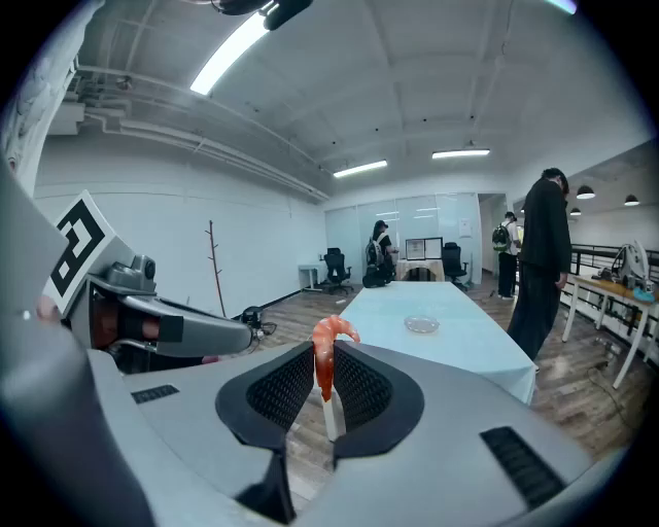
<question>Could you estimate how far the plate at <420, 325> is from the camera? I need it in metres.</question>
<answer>0.61 m</answer>
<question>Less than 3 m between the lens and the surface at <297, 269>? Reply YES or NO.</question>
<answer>NO</answer>
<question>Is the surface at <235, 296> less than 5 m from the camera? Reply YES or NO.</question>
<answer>YES</answer>
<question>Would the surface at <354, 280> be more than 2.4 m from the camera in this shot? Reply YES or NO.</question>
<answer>YES</answer>
